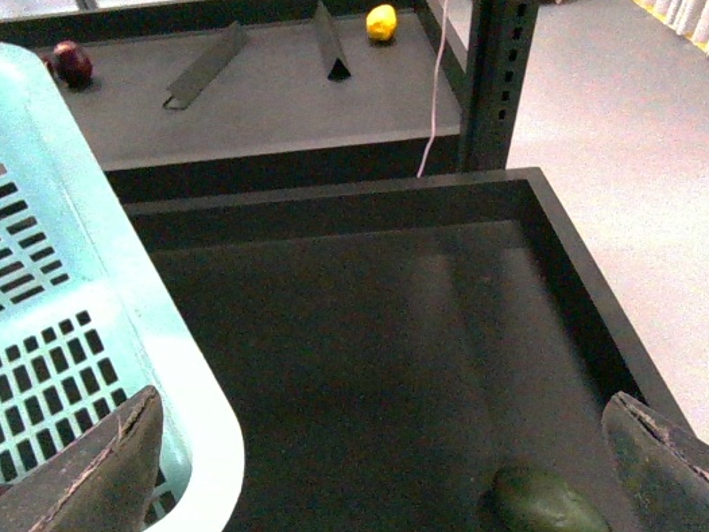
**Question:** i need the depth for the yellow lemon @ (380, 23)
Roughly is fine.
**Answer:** approximately 122 centimeters

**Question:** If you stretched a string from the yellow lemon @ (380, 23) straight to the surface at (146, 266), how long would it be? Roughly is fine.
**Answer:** approximately 115 centimeters

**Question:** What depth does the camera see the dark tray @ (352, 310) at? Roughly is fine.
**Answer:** approximately 66 centimeters

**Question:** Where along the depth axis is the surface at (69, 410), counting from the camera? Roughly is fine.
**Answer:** approximately 36 centimeters

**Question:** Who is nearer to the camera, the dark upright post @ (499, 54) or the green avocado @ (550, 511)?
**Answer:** the green avocado

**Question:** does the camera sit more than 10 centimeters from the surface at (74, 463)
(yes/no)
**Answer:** no

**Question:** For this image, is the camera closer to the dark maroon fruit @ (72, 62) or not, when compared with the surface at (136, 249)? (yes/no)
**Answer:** no

